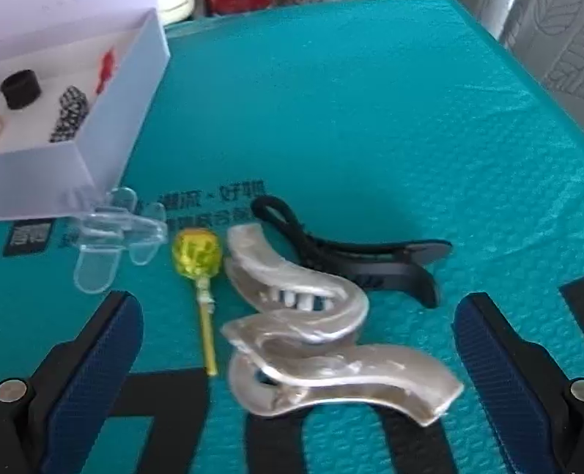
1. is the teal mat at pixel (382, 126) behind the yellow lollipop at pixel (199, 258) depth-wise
yes
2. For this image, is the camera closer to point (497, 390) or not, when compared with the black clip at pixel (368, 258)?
yes
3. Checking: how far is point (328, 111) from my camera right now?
320 mm
